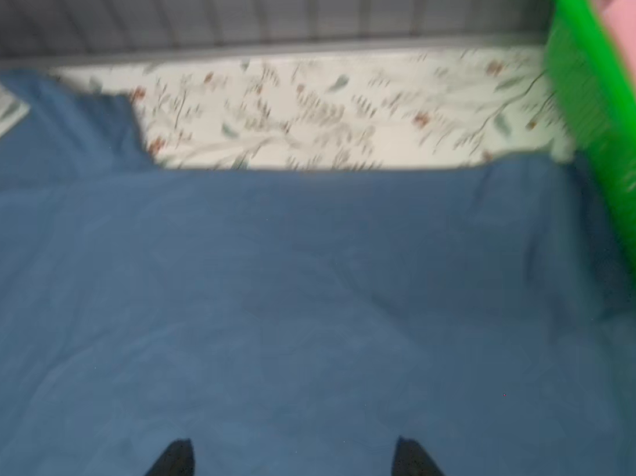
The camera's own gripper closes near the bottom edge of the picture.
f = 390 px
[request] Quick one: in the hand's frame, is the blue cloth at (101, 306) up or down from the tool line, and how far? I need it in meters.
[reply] 0.106 m down
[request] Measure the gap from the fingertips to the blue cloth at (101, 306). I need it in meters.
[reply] 0.282 m
